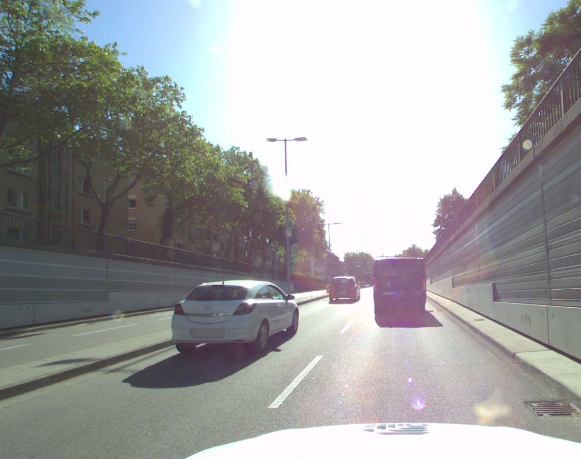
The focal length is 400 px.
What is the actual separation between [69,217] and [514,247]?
39.3 meters

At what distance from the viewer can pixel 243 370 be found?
6.59m

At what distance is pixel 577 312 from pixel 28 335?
17411mm

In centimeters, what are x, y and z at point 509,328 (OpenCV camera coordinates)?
(525, 232, 848)

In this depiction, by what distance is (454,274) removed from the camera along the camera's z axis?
1733 centimetres

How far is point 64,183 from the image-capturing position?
132 ft

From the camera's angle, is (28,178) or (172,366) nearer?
(172,366)

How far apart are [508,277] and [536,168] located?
2.96 metres

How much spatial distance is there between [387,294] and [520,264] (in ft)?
22.0

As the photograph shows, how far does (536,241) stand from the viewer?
6.60 meters

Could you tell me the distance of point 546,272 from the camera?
244 inches

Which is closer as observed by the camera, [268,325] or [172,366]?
[172,366]

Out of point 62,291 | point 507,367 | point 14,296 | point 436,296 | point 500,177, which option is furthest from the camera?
point 436,296

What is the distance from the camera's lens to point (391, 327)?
10937 millimetres

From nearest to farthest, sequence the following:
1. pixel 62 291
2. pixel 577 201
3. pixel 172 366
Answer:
pixel 577 201
pixel 172 366
pixel 62 291

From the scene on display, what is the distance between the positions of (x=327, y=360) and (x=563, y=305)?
4149 millimetres

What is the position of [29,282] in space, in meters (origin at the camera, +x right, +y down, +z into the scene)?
(-9.56, 2.15, 18.25)

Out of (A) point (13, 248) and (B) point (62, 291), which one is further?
(B) point (62, 291)

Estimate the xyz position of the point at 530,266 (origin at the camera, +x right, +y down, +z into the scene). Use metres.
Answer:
(4.76, 0.68, 7.03)

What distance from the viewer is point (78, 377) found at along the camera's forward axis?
272 inches

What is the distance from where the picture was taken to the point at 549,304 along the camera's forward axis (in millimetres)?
6327

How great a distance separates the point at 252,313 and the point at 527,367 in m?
4.90

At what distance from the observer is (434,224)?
64.1 meters
